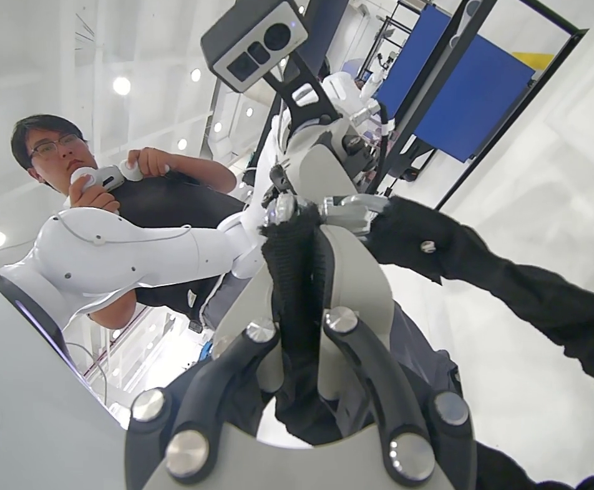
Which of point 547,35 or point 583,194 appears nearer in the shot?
point 583,194

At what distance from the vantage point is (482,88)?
5.242ft

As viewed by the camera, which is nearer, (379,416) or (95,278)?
(379,416)

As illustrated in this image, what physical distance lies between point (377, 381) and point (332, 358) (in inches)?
0.79

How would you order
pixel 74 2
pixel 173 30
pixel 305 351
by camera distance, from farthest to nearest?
pixel 173 30 > pixel 74 2 > pixel 305 351

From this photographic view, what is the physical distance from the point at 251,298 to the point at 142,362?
5.266 m

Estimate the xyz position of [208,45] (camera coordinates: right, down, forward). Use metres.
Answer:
(-0.057, -0.127, 0.190)

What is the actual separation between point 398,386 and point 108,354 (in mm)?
5238

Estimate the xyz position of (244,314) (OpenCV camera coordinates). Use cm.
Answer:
(-1.7, 2.2, 9.5)

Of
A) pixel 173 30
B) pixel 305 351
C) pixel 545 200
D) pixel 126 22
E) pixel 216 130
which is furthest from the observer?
pixel 216 130

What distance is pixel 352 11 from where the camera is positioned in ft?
14.456

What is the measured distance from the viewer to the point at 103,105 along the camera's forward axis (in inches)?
160.31

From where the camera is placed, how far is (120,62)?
3968mm

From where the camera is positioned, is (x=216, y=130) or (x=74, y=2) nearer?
(x=74, y=2)

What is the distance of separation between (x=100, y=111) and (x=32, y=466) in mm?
4987

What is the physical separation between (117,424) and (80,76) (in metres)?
4.743

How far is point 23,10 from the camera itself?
2.800 m

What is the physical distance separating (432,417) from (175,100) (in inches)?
230.70

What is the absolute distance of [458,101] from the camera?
1654 millimetres

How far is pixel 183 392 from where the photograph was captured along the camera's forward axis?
77mm

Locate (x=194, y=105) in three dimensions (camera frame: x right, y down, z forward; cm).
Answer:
(-181.9, -246.5, 532.9)

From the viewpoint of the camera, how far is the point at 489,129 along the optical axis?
66.71 inches

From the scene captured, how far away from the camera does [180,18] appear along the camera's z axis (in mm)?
4305
